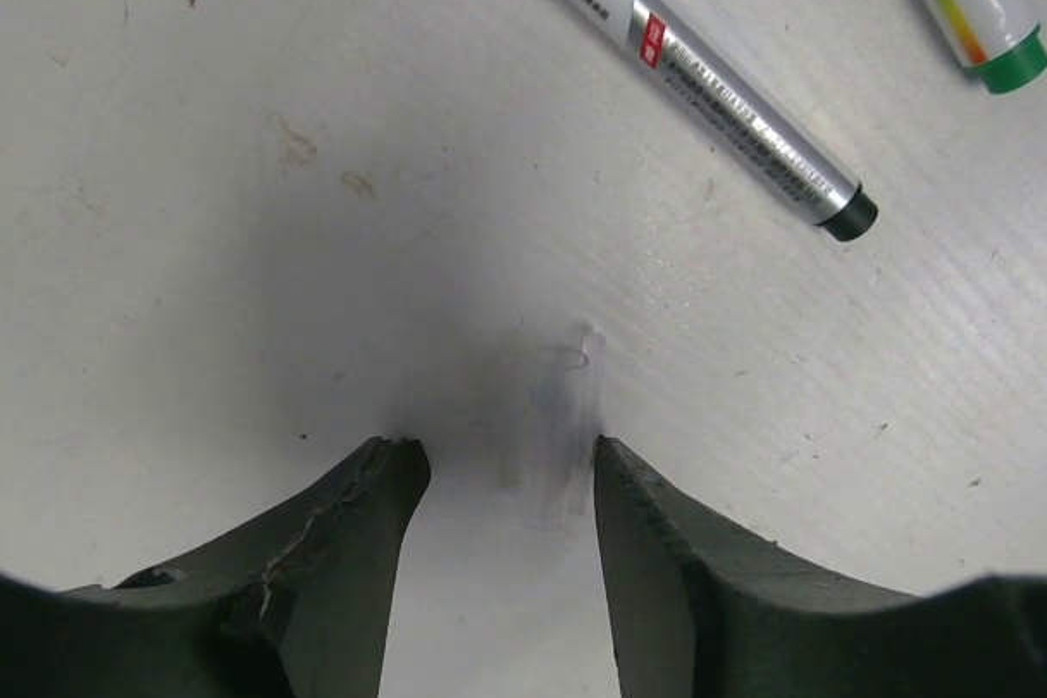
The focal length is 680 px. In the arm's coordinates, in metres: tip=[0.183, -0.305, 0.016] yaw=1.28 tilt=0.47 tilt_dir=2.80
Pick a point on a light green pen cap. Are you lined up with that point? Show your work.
Light green pen cap: pixel (1018, 66)
Spot straight below the gripper: (497, 447)
Error right in the picture ≈ 0.085 m
Error up in the picture ≈ 0.078 m
Picture right, in the arm's axes = (cos(yaw), sin(yaw)) = (cos(1.28), sin(1.28)) = (0.287, 0.958)
Picture up, in the arm's axes = (-sin(yaw), cos(yaw)) = (-0.958, 0.287)
Move = error right × picture right + error up × picture up = 0.085 × (0.287, 0.958) + 0.078 × (-0.958, 0.287) = (-0.050, 0.104) m
New position = tip + move = (0.183, -0.305) + (-0.050, 0.104) = (0.133, -0.201) m
Length of the move = √((-0.050)² + 0.104²) = 0.115 m
Lined up (within 0.02 m)? 0.115 ≥ 0.02, so no
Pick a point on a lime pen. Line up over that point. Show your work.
Lime pen: pixel (980, 9)
Spot straight below the gripper: (497, 447)
Error right in the picture ≈ 0.076 m
Error up in the picture ≈ 0.087 m
Picture right, in the arm's axes = (cos(yaw), sin(yaw)) = (cos(1.28), sin(1.28)) = (0.287, 0.958)
Picture up, in the arm's axes = (-sin(yaw), cos(yaw)) = (-0.958, 0.287)
Move = error right × picture right + error up × picture up = 0.076 × (0.287, 0.958) + 0.087 × (-0.958, 0.287) = (-0.062, 0.098) m
New position = tip + move = (0.183, -0.305) + (-0.062, 0.098) = (0.121, -0.207) m
Length of the move = √((-0.062)² + 0.098²) = 0.116 m
Lined up to begin with (within 0.02 m)? 0.116 ≥ 0.02, so no
